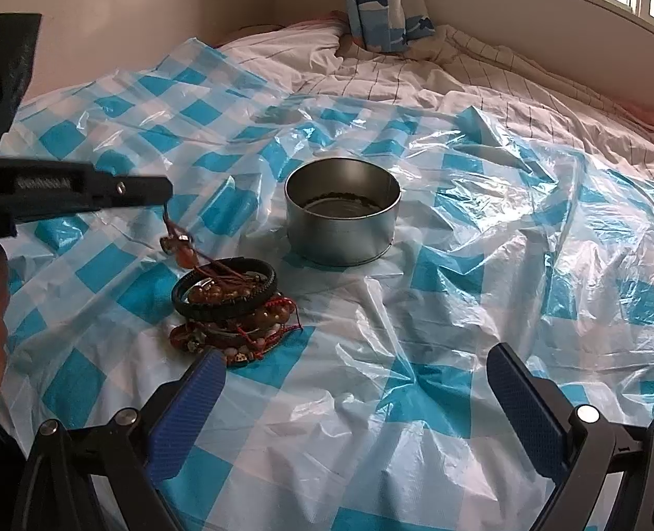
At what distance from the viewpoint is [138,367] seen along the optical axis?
17.8 centimetres

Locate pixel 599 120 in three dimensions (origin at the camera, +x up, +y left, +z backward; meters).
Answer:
(0.385, -0.705, -0.543)

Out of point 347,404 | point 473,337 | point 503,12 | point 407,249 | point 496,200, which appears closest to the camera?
point 347,404

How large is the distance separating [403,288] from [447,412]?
0.342ft

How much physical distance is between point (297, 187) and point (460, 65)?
85.2 cm

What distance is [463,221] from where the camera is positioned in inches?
11.63

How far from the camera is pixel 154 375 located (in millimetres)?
176

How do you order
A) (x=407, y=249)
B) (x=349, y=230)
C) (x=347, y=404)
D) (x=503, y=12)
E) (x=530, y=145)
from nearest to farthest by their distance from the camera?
(x=347, y=404) < (x=349, y=230) < (x=407, y=249) < (x=530, y=145) < (x=503, y=12)

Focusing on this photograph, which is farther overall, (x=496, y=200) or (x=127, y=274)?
(x=496, y=200)

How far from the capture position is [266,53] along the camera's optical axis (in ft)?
2.037

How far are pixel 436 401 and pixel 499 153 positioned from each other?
0.399 m

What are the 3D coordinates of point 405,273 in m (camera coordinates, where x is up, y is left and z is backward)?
(-0.006, -0.062, -0.250)

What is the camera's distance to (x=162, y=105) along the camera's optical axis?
430 mm

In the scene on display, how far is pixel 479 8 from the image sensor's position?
27.67 inches

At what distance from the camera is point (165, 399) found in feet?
0.251

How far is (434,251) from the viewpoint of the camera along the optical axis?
263mm

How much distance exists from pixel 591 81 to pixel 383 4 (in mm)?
736

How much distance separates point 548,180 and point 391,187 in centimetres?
26.3

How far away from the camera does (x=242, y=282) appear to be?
0.223 metres

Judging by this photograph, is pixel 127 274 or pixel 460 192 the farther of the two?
pixel 460 192

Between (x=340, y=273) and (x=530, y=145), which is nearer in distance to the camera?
(x=340, y=273)

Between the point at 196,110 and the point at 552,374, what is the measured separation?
586mm

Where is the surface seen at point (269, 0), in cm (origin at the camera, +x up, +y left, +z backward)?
(104.1, 25.8, -92.8)
